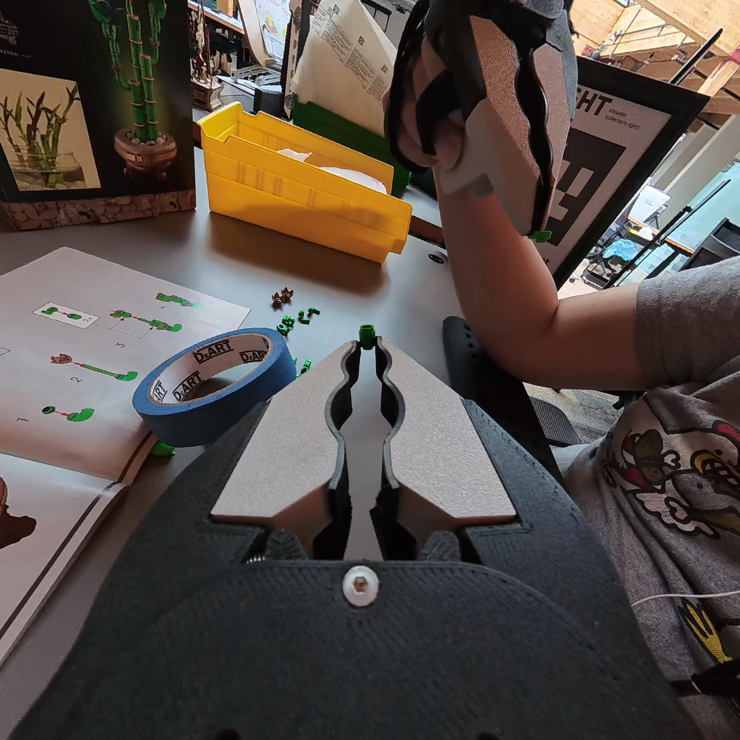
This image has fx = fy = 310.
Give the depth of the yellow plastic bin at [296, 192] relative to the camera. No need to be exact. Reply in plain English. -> Roughly 422 millimetres.
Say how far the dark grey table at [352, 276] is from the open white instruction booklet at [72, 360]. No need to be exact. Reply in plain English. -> Estimated: 324 millimetres.
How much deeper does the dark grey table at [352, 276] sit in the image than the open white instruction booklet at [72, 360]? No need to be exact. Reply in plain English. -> 233 millimetres.
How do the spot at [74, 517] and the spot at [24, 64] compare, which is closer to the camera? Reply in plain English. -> I'd say the spot at [74, 517].
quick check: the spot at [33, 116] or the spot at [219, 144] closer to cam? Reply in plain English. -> The spot at [33, 116] is in front.
